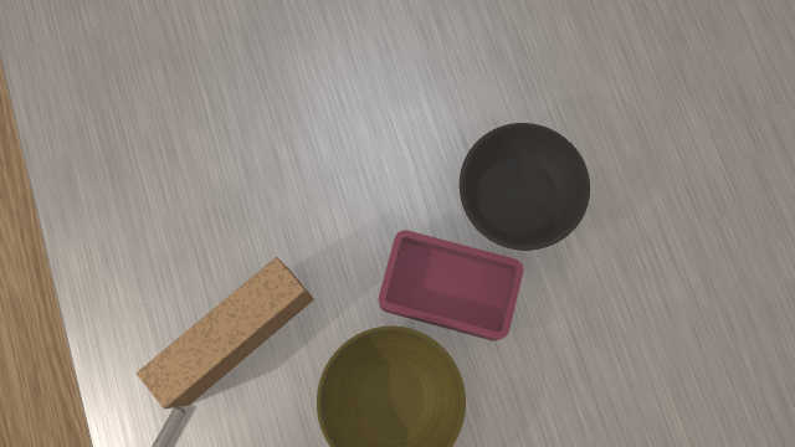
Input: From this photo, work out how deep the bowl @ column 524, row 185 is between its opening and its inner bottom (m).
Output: 0.035
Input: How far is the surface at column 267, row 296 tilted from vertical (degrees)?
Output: 90
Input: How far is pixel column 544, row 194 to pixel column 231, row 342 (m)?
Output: 0.275
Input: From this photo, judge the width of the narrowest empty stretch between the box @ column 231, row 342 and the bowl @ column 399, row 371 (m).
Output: 0.045
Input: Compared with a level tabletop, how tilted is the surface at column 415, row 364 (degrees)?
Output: 44
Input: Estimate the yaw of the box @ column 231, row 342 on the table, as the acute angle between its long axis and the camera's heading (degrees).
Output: 46
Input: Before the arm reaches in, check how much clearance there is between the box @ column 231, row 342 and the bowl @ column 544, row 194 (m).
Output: 0.134
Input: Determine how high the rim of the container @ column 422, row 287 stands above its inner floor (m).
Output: 0.023
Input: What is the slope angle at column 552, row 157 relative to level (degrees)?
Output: 59
